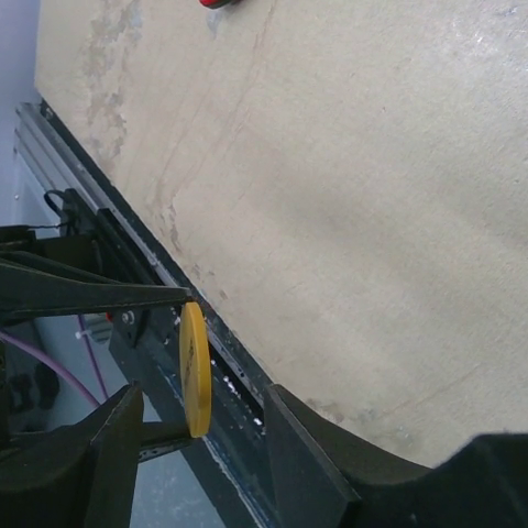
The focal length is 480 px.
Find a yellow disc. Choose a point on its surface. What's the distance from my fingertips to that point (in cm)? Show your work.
Where the fingertips would meet: pixel (203, 388), depth: about 14.6 cm
Yellow disc: pixel (194, 341), depth: about 15.8 cm
Ahead = object depth - fingertip depth = 15.8 - 14.6 = 1.2 cm
Right of the fingertips: about -0.3 cm
Down from the fingertips: about -1.2 cm
Total distance = sqrt(ahead^2 + right^2 + down^2) = sqrt(1.2^2 + (-0.3)^2 + (-1.2)^2) = 1.7 cm
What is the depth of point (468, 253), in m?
0.208
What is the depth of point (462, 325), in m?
0.215
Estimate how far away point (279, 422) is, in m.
0.109
